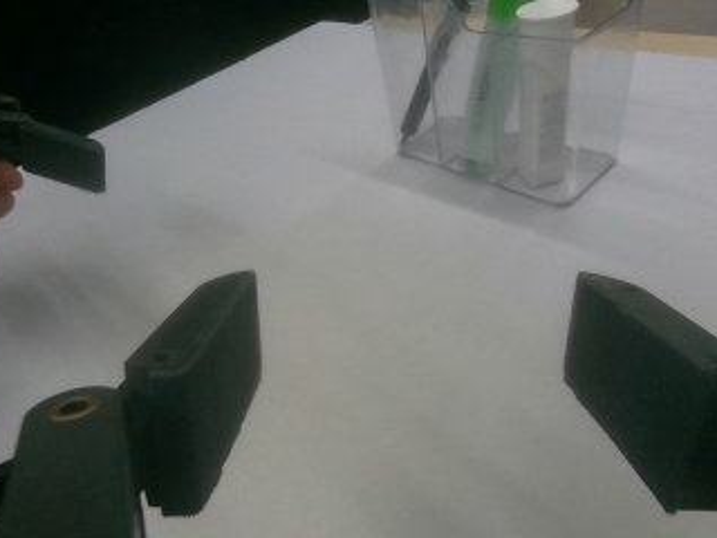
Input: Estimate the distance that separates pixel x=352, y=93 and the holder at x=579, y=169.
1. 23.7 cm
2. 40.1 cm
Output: 1.
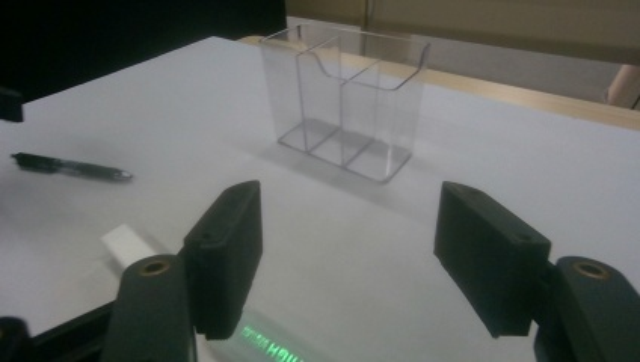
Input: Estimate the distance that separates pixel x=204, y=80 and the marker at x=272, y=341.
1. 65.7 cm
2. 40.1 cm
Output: 2.
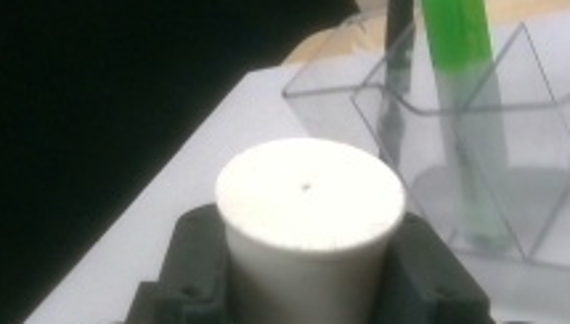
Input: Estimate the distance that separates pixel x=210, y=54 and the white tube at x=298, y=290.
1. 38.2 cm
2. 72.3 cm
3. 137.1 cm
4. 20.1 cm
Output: 3.
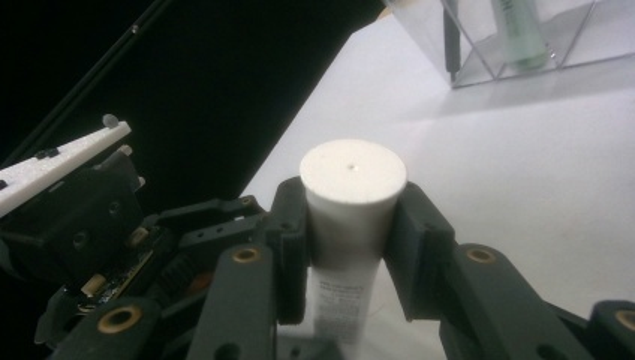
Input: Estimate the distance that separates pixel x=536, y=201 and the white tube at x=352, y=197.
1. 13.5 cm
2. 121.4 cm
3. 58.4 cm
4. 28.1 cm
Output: 1.
